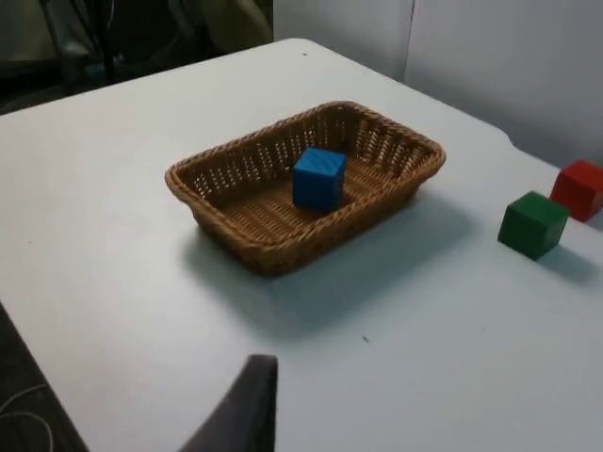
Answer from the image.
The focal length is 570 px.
**How wide should I open the fingers to get around the blue cube at <318, 169>?**
~2.3 inches

**For the log: distance between the blue cube at <318, 169> and the basket at <236, 185>?**
~4.5 inches

**check: width of the green cube at <532, 226> < 1.4 inches? Return a boolean.**
False

**Work out how far the blue cube at <318, 169> is from the camera's viewpoint.**
~25.4 inches

